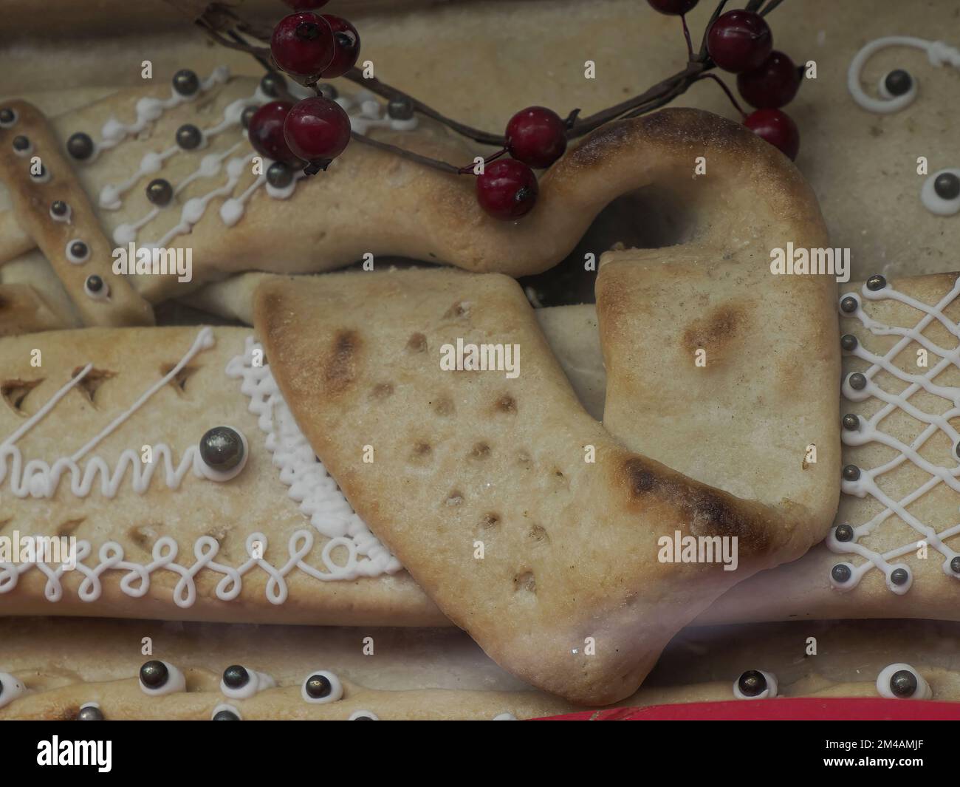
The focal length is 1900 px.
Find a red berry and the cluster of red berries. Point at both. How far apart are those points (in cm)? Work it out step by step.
Red berry: pixel (317, 128), depth ≈ 29.4 cm
Cluster of red berries: pixel (518, 170), depth ≈ 31.1 cm
Gap in the image plane ≈ 3.2 cm
Depth gap = 31.1 - 29.4 = 1.7 cm
Straight-line distance = √(gap in the image plane² + depth gap²) = √(3.2² + 1.7²) = 3.6 cm
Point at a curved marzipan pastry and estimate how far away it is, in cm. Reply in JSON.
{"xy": [543, 427], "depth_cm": 30.2}
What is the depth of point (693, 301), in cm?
30.8
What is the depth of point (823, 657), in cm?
31.0
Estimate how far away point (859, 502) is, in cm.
30.2
